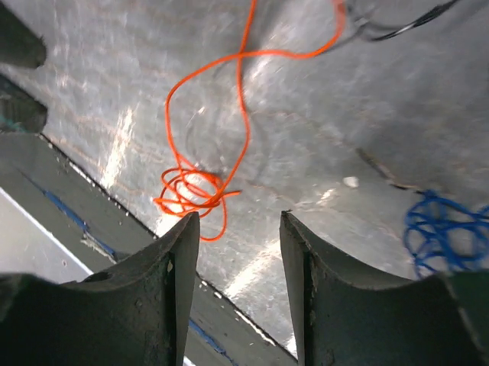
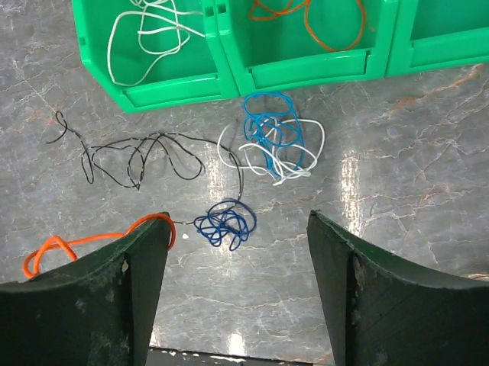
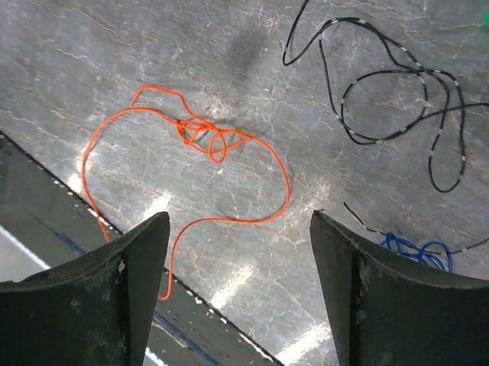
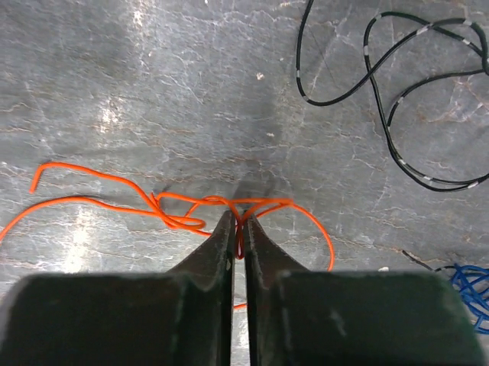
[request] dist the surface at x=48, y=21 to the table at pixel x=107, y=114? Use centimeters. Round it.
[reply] 4 cm
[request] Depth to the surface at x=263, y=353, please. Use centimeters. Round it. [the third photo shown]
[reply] 29 cm
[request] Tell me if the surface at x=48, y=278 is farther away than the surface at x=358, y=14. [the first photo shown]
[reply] Yes
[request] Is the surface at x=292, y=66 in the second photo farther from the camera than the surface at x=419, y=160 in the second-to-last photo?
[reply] Yes
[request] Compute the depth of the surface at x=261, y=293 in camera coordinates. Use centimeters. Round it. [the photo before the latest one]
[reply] 27 cm
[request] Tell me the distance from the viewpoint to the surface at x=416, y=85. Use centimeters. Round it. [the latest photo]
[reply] 13 cm
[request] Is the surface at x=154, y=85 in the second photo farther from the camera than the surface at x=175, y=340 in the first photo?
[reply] Yes
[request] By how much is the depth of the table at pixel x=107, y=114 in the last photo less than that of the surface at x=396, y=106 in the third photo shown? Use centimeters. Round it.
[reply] 6 cm
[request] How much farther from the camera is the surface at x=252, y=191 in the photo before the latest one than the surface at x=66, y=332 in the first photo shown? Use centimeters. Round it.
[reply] 19 cm
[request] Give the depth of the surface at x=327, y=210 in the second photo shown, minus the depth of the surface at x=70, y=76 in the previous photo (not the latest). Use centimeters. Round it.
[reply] 4 cm
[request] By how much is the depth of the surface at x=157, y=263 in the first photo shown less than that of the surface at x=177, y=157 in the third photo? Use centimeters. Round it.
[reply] 16 cm
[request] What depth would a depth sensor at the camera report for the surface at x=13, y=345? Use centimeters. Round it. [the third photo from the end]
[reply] 5 cm
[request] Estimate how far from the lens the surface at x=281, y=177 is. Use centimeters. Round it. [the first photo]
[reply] 18 cm
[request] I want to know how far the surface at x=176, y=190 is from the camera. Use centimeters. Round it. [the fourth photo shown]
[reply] 15 cm
